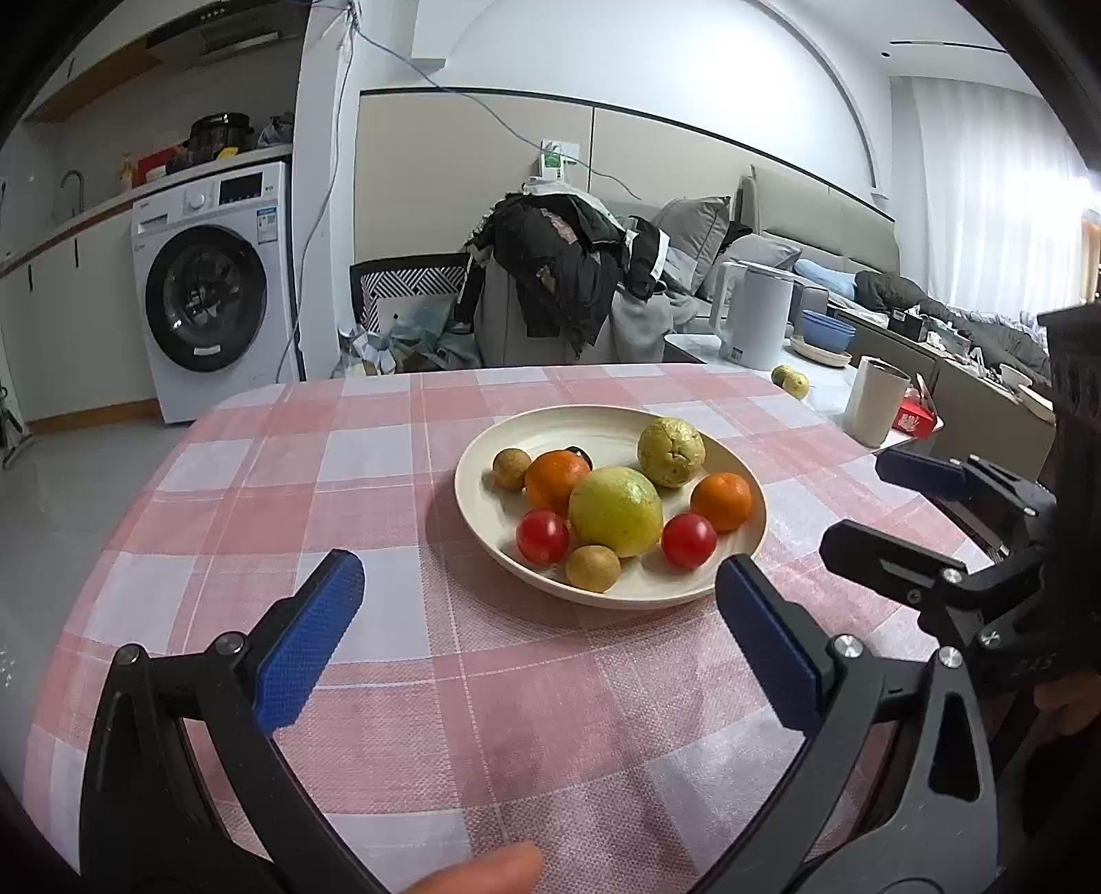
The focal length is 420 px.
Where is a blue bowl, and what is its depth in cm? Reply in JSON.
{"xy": [827, 333], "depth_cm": 114.4}
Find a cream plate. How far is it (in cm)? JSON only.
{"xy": [605, 432], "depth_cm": 40.8}
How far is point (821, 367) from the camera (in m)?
1.108
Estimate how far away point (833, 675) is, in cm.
6.1
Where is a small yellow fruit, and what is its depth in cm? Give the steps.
Position in the image: (594, 569)
Edge pixels: (567, 561), (619, 574)
Apparent span = √((619 − 567)² + (574 − 561)²) = 54 px
Physical span ≈ 3.2 cm
Depth = focal length × physical span ÷ apparent span = 420 × 3.2 ÷ 54 = 24.9 cm
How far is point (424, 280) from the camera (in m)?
2.242
